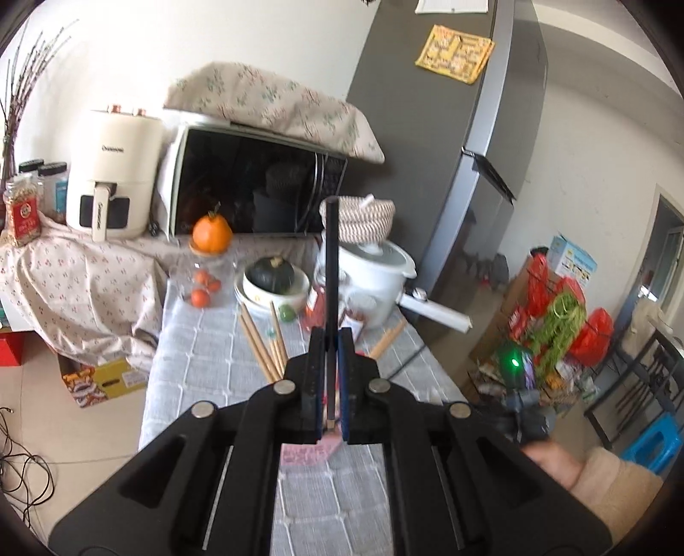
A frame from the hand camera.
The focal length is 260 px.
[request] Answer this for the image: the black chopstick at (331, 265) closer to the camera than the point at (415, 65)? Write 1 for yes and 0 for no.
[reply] 1
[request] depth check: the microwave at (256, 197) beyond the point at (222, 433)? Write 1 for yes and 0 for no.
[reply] 1
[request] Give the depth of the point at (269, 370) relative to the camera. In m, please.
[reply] 0.253 m
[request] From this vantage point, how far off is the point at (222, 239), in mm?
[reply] 471 mm
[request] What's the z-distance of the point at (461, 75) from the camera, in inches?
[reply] 22.0 in
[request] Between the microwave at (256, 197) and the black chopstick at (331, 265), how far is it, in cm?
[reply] 54.0 cm
